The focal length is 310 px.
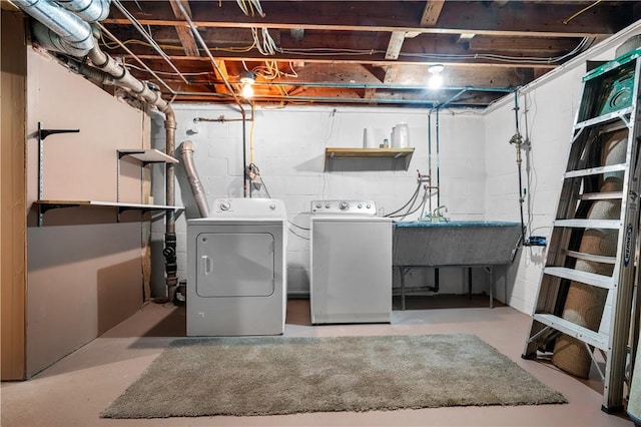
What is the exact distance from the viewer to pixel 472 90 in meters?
3.34

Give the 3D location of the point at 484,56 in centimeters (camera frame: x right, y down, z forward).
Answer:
(140, -134, 265)

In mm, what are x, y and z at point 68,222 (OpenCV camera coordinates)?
(-1752, 59, 2162)

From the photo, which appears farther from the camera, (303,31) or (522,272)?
(522,272)

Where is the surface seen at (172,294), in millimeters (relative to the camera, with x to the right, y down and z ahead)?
(-1627, 888, 3424)

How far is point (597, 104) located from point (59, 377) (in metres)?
3.68

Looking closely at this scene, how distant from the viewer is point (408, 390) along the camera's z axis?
67.1 inches

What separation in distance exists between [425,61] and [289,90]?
1520 mm

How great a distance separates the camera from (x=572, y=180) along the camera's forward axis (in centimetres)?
199

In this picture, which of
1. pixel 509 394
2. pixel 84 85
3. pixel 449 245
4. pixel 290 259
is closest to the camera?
pixel 509 394

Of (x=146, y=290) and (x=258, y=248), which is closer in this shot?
(x=258, y=248)

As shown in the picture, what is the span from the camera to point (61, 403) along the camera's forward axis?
1620mm

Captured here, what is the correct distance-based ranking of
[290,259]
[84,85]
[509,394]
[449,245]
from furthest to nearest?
[290,259] > [449,245] > [84,85] > [509,394]

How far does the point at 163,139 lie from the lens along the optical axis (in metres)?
3.56

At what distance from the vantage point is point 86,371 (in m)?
1.95

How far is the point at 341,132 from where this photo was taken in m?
3.69

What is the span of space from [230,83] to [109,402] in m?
2.79

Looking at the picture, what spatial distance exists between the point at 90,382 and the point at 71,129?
5.19ft

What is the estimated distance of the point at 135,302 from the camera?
120 inches

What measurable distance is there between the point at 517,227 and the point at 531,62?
4.83 ft

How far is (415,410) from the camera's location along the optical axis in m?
1.56

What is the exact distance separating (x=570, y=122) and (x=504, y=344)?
1.87m

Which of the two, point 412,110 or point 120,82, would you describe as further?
point 412,110
